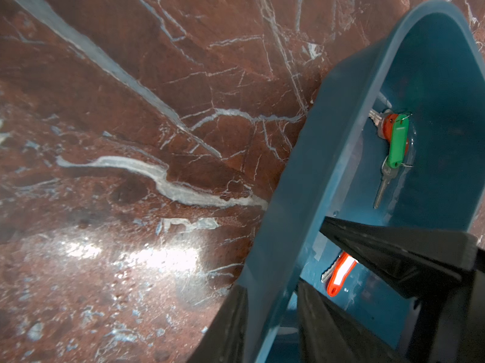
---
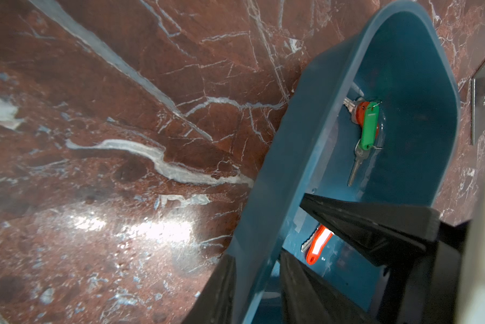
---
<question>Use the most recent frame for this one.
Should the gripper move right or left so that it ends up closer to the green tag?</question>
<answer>Right</answer>
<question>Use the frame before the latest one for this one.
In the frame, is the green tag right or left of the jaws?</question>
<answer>Right</answer>
